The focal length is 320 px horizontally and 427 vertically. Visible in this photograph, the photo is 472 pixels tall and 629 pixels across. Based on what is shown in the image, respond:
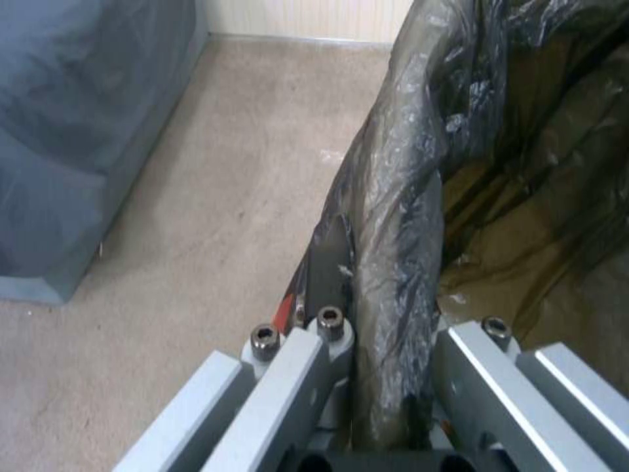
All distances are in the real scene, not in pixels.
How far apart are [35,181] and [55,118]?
8.1 centimetres

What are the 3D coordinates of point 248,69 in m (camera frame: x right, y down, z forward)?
(-0.197, -0.375, 0.938)

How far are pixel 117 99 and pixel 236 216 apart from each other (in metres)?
0.260

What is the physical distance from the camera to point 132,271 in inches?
23.39

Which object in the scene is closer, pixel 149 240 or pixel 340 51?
pixel 149 240

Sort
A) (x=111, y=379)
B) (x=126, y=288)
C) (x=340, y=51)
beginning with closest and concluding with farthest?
(x=111, y=379), (x=126, y=288), (x=340, y=51)

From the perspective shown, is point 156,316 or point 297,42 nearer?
point 156,316

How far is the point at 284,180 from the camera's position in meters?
0.709

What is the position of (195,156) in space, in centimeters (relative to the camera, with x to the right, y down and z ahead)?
(-28.2, -14.7, 75.0)

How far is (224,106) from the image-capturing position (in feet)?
2.778

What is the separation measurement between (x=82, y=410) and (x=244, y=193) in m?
0.395

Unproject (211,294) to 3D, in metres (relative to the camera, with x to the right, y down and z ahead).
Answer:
(-0.185, 0.075, 0.570)

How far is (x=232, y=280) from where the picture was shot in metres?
0.583

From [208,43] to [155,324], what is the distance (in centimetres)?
74.8

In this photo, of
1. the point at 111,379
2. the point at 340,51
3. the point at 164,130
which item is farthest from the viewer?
the point at 340,51

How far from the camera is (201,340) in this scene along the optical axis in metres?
0.527

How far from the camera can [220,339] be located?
1.733ft

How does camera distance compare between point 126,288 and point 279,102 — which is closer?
point 126,288

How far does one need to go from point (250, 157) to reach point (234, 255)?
217mm

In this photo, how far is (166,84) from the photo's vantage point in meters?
0.716

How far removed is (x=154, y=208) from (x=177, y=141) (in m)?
0.168

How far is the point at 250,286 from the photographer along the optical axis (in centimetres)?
57.7

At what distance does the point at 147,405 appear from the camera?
18.79 inches
